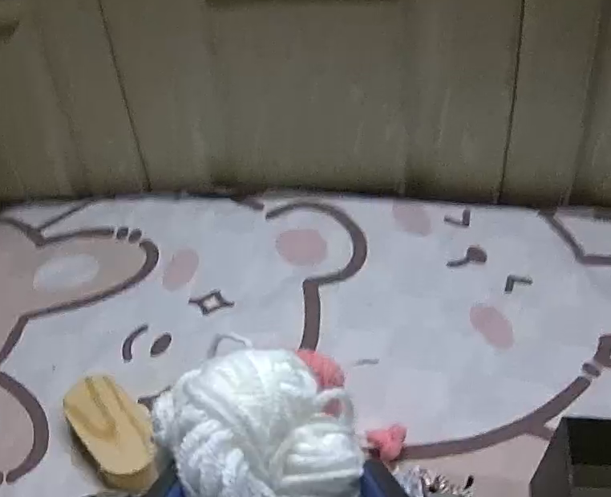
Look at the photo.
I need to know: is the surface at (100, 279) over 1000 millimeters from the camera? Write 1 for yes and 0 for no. 0
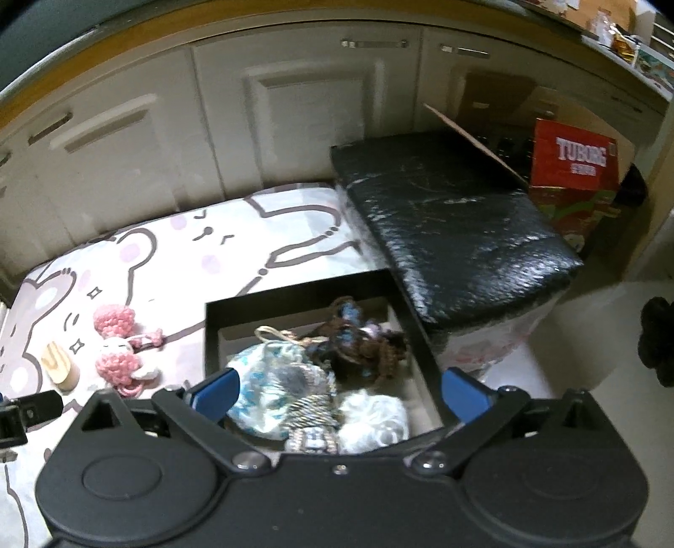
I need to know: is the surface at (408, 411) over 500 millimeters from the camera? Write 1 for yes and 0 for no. 0
